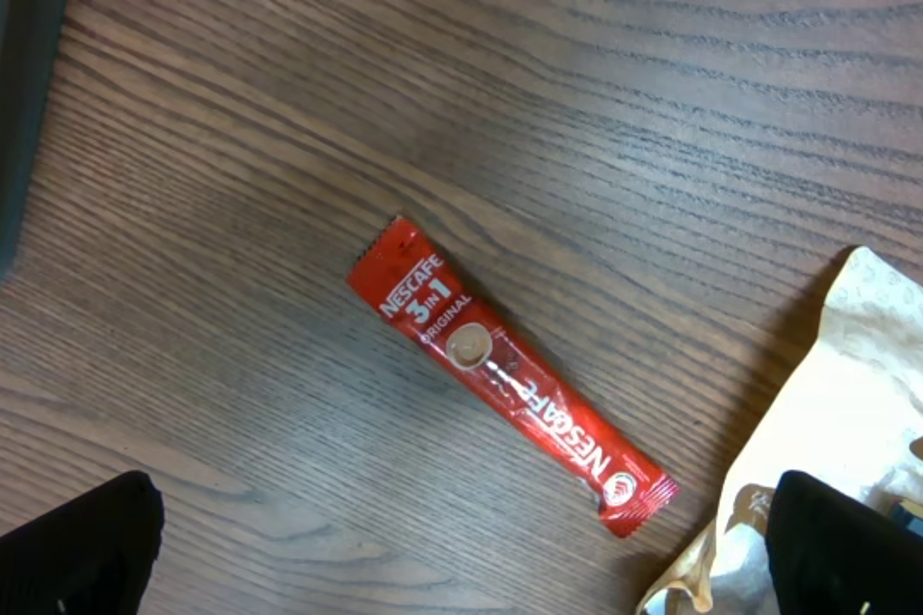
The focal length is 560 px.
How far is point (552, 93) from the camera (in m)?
0.193
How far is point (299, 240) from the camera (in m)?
0.216
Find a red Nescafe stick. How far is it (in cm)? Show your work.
Location: (404, 279)
Edges: (373, 246), (647, 516)
Span in pixels = sqrt((647 - 373)^2 + (516 - 246)^2) = 385 px
Physical span: about 15.4 cm
Depth = focal length * physical span / span in pixels = 560 * 15.4 / 385 = 22.4 cm
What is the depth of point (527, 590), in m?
0.253
